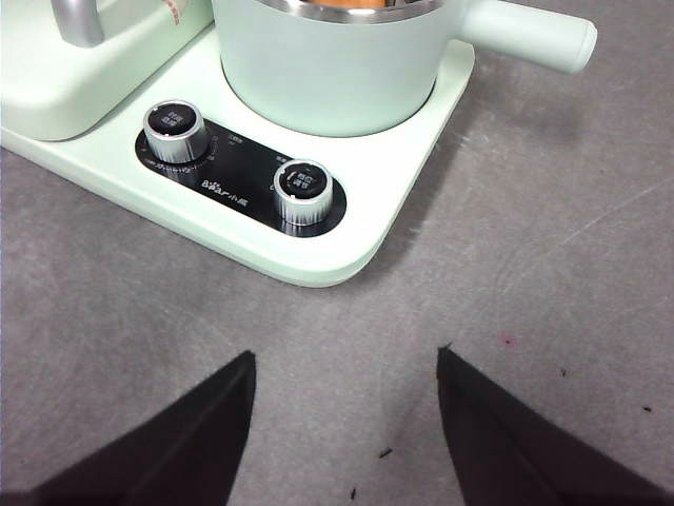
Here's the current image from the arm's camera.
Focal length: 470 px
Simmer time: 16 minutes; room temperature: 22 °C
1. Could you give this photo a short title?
Mint-Green Cooker on a Grey Surface
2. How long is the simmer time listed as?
The simmer time is listed as 16 minutes.
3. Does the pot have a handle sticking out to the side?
Yes, it does.
4. How much distance separates the camera from pixel (x=117, y=92)?
29.6 cm
5. the black control panel near (x=237, y=185) further than 10 cm from cam
(yes/no)
yes
6. Determine whether pixel (x=143, y=237) or pixel (x=657, y=74) is closer to the camera.
pixel (x=143, y=237)
7. Please report the distance between the lens and pixel (x=381, y=374).
28.7 cm
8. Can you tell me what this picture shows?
A pale green kitchen appliance with a pot and two silver-rimmed knobs sits on a scuffed grey surface, with two dark gripper fingers in the foreground.
